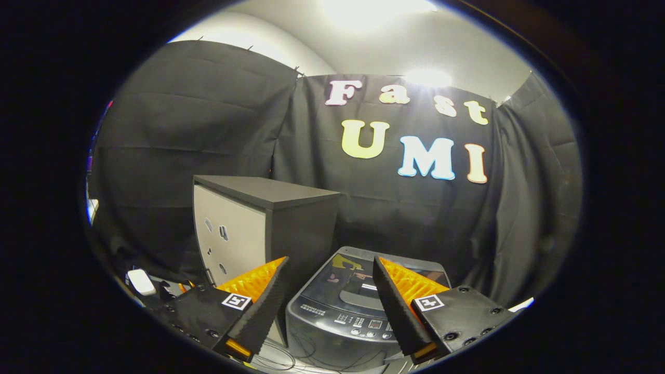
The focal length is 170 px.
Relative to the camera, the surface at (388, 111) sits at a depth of 1051 mm.
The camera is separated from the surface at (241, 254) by 324 mm.
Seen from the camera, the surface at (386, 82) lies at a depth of 1058 mm.
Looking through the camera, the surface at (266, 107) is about 1012 mm away.
